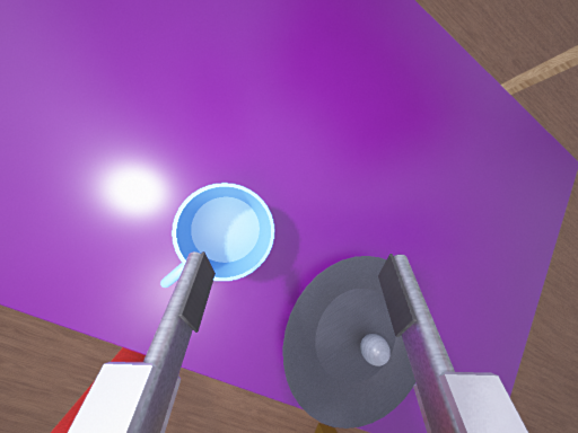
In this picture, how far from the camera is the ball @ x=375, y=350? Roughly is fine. 297 millimetres
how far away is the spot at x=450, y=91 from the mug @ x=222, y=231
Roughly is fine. 477 millimetres
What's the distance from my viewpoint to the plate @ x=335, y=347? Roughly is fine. 319 millimetres
